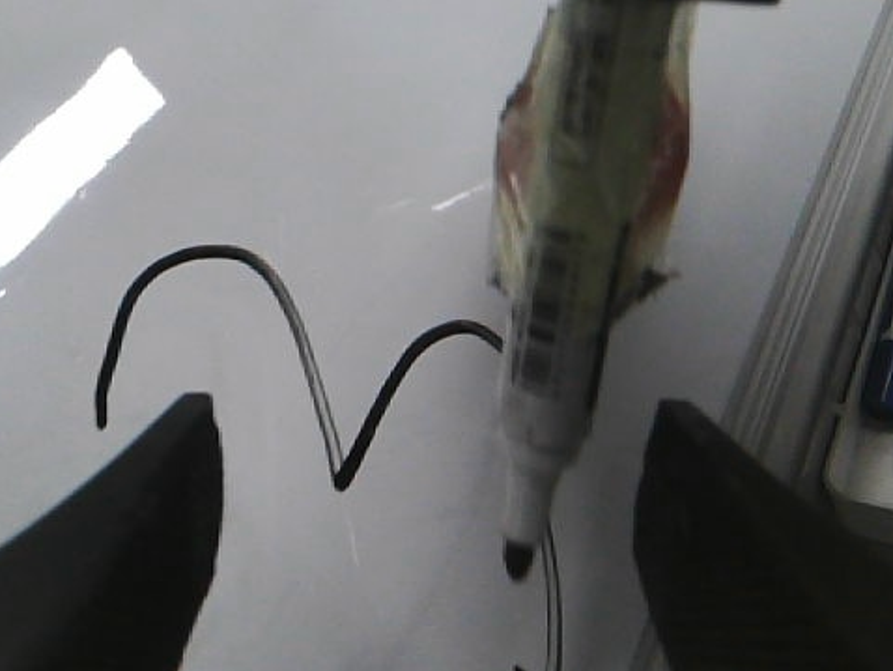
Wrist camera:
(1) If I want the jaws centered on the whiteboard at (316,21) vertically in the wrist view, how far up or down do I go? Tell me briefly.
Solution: 28 mm up relative to the gripper axis.
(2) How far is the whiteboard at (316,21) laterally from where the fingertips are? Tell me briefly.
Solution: Maybe 30 mm to the left.
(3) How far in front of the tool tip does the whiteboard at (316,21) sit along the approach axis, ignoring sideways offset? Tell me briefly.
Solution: Still 164 mm.
